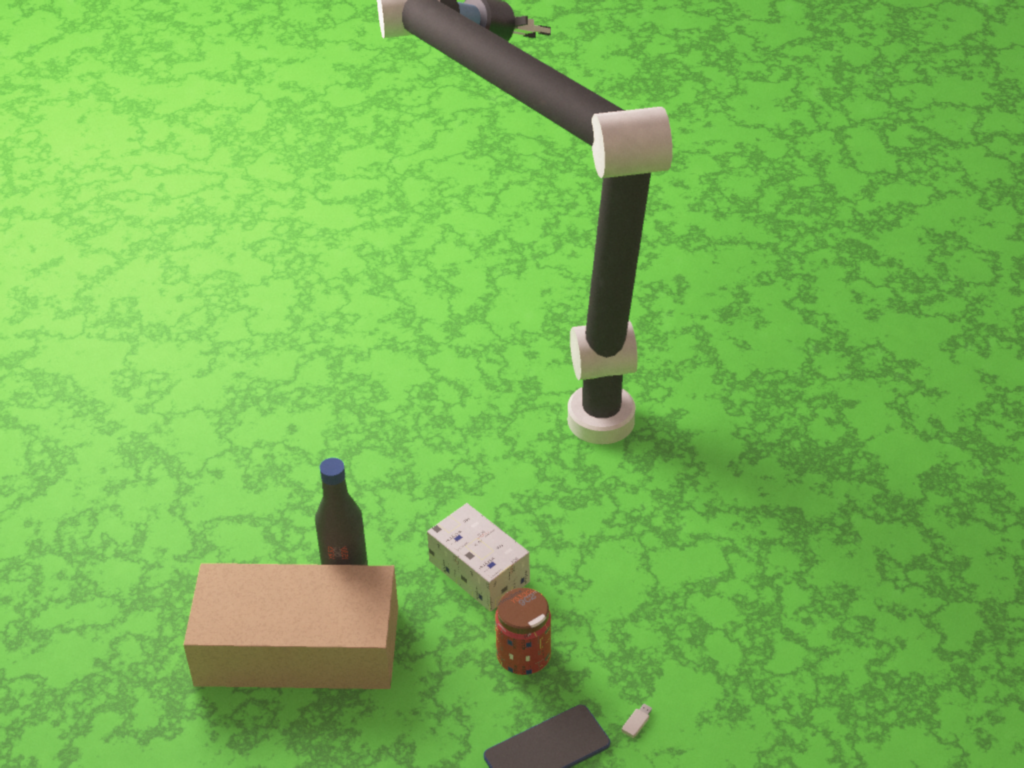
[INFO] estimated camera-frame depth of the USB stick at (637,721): 6.5 feet.
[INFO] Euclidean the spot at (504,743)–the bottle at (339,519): 1.1 feet.
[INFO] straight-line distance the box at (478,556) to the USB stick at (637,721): 1.0 feet.
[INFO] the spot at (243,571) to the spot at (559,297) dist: 2.4 feet.
